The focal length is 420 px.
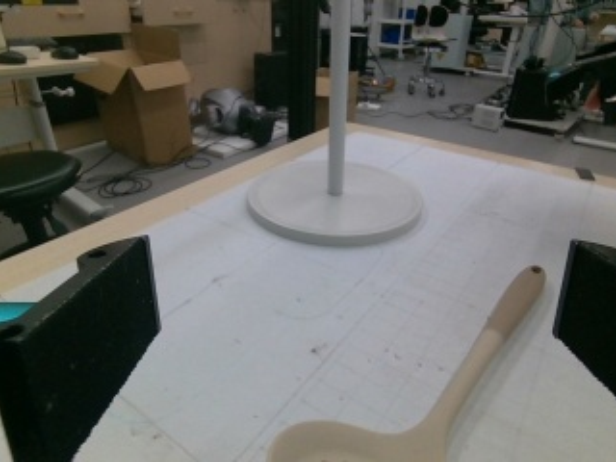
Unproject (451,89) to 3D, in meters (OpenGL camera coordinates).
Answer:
(1.394, 1.376, -4.030)

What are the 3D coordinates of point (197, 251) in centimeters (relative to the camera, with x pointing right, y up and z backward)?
(-10.8, -2.0, -41.2)

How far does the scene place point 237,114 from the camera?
2.585 metres

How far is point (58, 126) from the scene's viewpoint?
93.12 inches

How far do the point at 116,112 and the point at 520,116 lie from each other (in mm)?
2653

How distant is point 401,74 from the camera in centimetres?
414.3

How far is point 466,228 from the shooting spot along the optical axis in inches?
18.13

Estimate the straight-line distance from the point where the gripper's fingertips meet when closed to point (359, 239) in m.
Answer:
0.311

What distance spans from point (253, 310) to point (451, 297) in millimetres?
168

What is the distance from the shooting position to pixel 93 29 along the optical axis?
2.273 meters

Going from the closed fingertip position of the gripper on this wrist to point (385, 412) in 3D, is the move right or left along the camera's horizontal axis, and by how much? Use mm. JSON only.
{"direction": "right", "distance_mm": 37}

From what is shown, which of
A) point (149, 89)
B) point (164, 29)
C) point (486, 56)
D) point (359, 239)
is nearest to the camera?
point (359, 239)

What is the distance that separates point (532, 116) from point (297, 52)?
209.2 cm

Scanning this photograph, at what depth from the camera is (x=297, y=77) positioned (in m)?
1.656

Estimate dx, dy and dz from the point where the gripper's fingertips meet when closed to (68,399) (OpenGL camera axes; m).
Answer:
(-0.047, -0.018, 0.051)

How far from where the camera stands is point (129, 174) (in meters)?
2.147

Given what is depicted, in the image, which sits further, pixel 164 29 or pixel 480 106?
pixel 480 106

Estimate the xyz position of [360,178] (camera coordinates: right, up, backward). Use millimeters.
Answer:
(70, 69, -548)

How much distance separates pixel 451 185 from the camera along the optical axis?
0.561m

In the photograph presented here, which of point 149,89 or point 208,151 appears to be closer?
point 149,89

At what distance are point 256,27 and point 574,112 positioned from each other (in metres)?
2.433

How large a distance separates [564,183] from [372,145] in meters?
0.291

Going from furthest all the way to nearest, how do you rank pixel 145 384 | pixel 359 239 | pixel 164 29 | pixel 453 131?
pixel 453 131
pixel 164 29
pixel 359 239
pixel 145 384

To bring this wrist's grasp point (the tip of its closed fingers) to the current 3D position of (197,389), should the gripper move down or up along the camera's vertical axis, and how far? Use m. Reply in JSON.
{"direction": "down", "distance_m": 0.095}

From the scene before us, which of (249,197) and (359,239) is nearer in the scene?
(359,239)

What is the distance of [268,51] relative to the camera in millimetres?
3303

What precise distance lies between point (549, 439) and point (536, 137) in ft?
10.037
